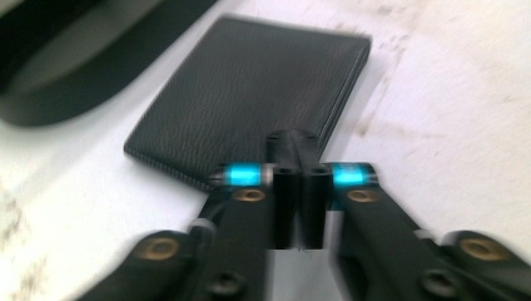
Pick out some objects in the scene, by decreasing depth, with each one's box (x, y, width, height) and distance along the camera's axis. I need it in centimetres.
- black curved object: [0, 0, 215, 127]; 17.7 cm
- black leather wallet: [124, 16, 247, 175]; 14.8 cm

